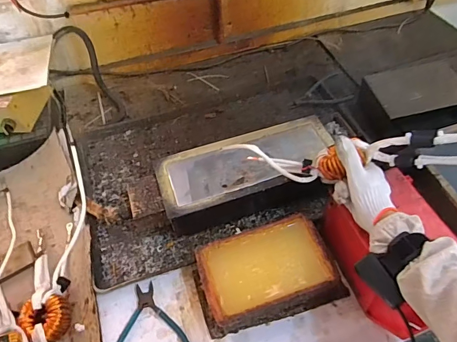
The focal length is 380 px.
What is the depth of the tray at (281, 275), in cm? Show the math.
Opposite edges: (199, 297), (330, 254)
Real size ≈ 22.6 cm
Size in pixels = √((330 - 199)² + (297 - 254)²) = 138 px
Distance from the camera = focal length × real size / size in pixels = 380 × 22.6 / 138 = 62.2 cm
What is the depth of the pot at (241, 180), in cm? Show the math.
Opposite edges: (161, 198), (331, 144)
Real size ≈ 35.0 cm
Size in pixels = √((331 - 161)² + (198 - 144)²) = 178 px
Distance from the camera = focal length × real size / size in pixels = 380 × 35.0 / 178 = 74.7 cm
